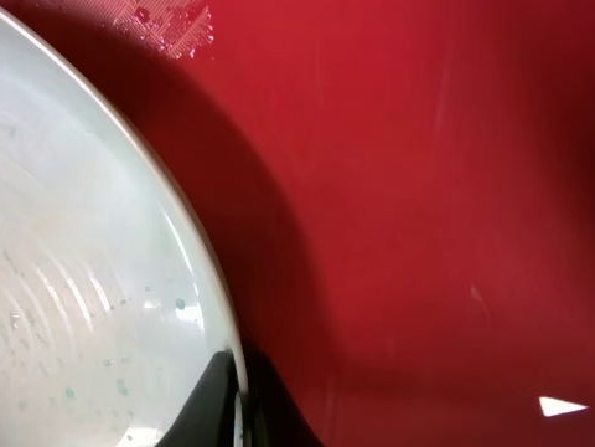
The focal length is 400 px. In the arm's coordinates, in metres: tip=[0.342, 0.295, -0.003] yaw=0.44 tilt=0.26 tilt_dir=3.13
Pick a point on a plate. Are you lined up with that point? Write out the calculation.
Plate: at (41, 323)
Going straight down, the gripper lands at: (243, 360)
Offset right in the picture ≈ -0.056 m
Offset up in the picture ≈ 0.002 m
Picture right, in the arm's axes = (cos(yaw), sin(yaw)) = (cos(0.44), sin(0.44)) = (0.905, 0.426)
Picture up, in the arm's axes = (-sin(yaw), cos(yaw)) = (-0.426, 0.905)
Move = offset right × picture right + offset up × picture up = -0.056 × (0.905, 0.426) + 0.002 × (-0.426, 0.905) = (-0.052, -0.022) m
Goal = tip + move = (0.342, 0.295) + (-0.052, -0.022) = (0.290, 0.273) m
Distance to move = √((-0.052)² + (-0.022)²) = 0.056 m
Lined up (within 0.02 m)? 0.056 ≥ 0.02, so no
